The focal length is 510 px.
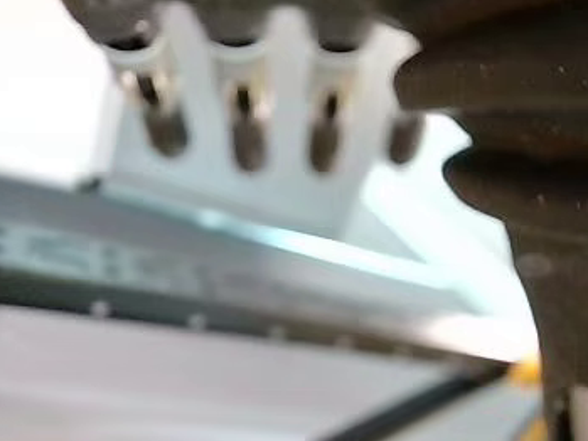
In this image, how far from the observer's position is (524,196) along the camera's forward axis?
2.84 inches

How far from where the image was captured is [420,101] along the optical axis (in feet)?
0.262

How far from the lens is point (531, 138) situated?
70mm

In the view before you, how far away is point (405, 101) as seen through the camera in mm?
84

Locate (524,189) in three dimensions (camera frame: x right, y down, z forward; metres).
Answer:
(0.032, -0.004, 0.072)

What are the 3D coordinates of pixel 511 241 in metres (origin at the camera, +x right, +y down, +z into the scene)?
(0.035, 0.004, 0.084)

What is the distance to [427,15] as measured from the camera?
7.3cm

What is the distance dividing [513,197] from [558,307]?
0.022 meters

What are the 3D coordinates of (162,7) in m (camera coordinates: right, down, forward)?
(-0.025, -0.041, 0.102)

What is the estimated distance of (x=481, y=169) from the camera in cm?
7.9

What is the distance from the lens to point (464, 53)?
68 millimetres

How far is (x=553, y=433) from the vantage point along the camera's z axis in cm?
9.7

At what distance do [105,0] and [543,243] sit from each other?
0.085 meters

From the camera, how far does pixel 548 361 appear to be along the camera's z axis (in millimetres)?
91
